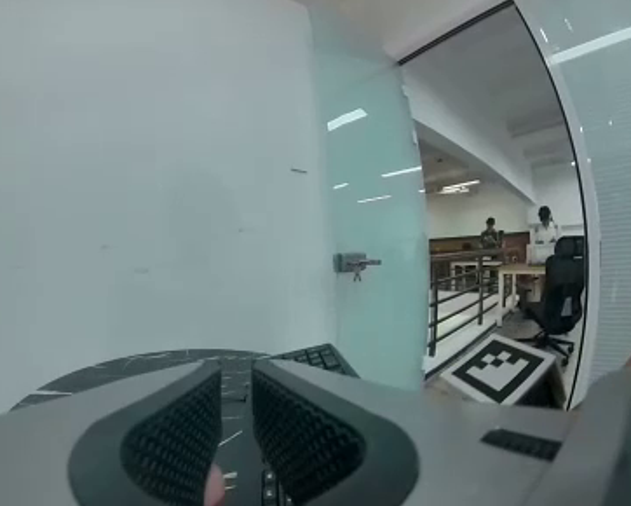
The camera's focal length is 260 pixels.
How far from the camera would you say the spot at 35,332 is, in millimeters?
492 mm
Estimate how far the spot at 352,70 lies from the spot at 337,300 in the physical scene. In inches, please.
50.2 in
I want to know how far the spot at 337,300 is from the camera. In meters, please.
1.228 m
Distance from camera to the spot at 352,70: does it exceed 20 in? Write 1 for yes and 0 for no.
1
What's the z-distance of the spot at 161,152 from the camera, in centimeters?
76.0 cm
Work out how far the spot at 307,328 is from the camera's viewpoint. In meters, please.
1.161 m
